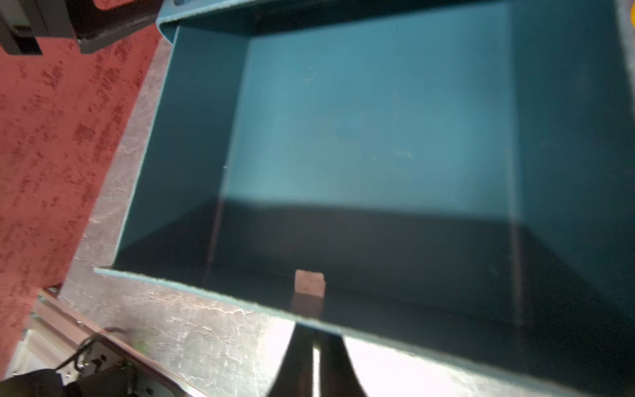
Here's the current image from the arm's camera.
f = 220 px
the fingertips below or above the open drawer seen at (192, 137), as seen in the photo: below
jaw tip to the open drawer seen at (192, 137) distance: 12.0 cm
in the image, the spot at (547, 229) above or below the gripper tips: above
